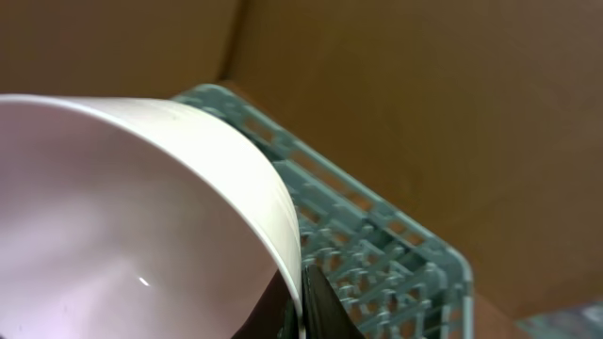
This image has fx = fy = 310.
Can you tell how far the spot at pixel <366, 153> is from the camera, in cm? Reply in plain English.
Roughly 57.2 cm.
Could you check if the spot at pixel <321, 175> is closer to the camera than 87 cm? True or false?
true
Quick one: depth of the spot at pixel <240, 108>, in cm? Reply in plain English.
Around 48.9 cm.
What's the camera depth reading for the spot at pixel <315, 236>, in cm? Reply in plain English.
Around 45.0 cm.
